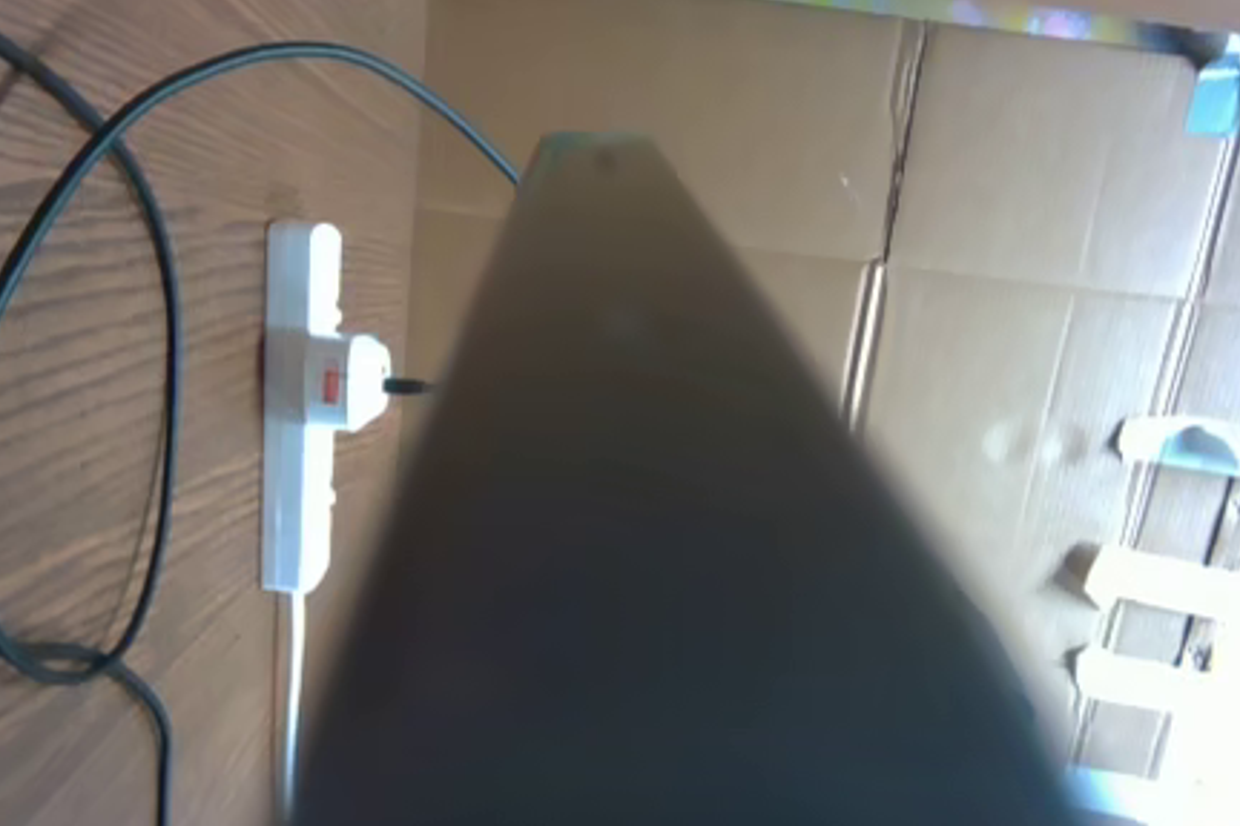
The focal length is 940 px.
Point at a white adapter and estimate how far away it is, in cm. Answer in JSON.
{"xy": [328, 368], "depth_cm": 48.6}
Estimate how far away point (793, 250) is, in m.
0.893
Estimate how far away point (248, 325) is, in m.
0.465
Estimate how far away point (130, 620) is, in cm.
36.0
